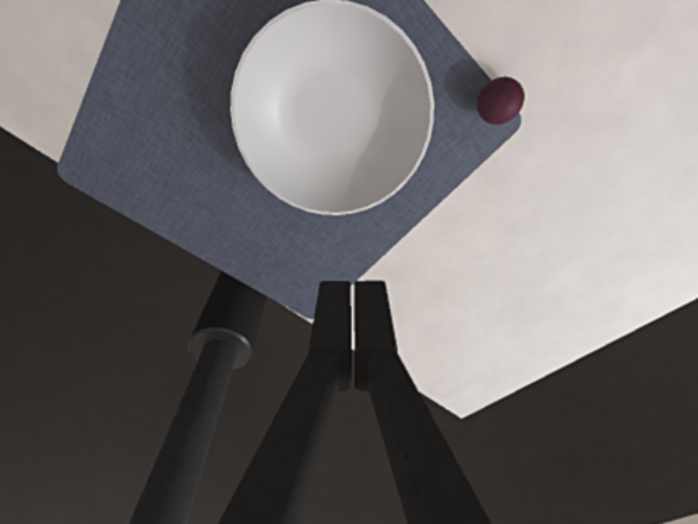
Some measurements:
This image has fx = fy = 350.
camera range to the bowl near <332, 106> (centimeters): 33
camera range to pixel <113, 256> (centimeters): 135
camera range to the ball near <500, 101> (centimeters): 30
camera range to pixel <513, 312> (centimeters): 49
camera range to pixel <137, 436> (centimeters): 209
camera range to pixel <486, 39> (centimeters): 31
